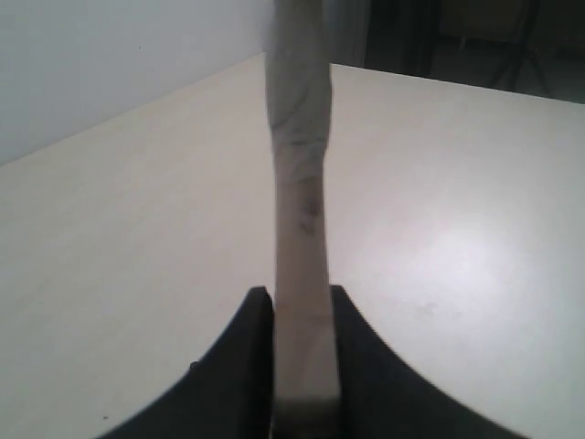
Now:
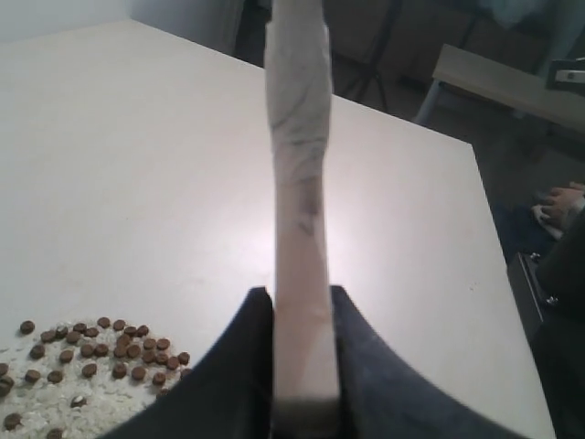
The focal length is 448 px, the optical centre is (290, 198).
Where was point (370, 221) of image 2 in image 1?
[546, 232]
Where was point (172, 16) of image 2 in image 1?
hidden
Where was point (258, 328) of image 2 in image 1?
on the gripper
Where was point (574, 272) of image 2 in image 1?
out of view
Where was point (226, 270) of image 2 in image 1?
[377, 300]
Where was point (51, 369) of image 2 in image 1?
hidden
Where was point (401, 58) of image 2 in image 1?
[558, 30]
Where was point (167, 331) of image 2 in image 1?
hidden
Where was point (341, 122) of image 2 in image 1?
[494, 117]
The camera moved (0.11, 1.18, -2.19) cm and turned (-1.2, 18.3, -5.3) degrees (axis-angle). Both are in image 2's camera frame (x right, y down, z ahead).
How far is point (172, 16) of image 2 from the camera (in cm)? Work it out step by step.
Match in image 1: hidden, so can't triangulate
Depth by eye ≈ 100.0 cm
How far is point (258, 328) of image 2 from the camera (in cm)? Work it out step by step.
Match in image 1: it moves with the camera, so can't triangulate
Depth by eye ≈ 9.2 cm
